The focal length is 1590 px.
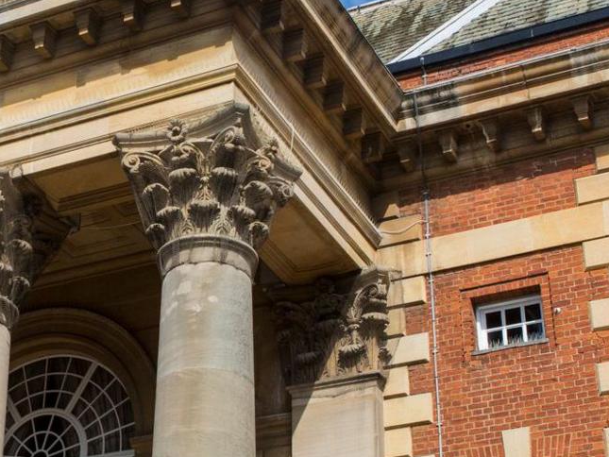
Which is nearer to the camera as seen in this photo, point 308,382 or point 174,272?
point 174,272

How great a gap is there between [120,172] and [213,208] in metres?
1.71

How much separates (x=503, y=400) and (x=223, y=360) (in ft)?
13.5

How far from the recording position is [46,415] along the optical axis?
70.0 ft

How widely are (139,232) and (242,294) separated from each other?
4614mm

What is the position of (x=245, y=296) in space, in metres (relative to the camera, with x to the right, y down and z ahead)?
(-0.61, 0.69, 16.45)

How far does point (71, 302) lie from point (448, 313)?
527 cm

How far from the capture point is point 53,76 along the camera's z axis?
1809 centimetres

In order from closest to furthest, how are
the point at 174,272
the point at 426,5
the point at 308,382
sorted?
the point at 174,272 < the point at 308,382 < the point at 426,5

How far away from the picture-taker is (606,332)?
60.6 feet

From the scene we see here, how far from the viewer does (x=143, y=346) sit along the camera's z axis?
20.8 metres

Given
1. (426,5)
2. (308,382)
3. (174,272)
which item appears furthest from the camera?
(426,5)

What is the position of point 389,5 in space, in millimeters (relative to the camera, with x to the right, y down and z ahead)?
(1439, -3808, 27457)

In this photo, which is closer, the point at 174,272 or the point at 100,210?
the point at 174,272

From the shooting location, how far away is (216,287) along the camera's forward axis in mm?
16181

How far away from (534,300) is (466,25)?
6209mm

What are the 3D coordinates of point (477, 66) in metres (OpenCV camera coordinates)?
(2.22, -2.11, 21.13)

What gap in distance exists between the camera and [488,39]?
21.1m

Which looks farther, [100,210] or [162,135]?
[100,210]

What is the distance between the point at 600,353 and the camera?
18.4 m

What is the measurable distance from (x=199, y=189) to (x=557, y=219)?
15.9 feet

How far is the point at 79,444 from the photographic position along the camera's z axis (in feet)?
68.5

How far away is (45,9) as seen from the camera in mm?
17716
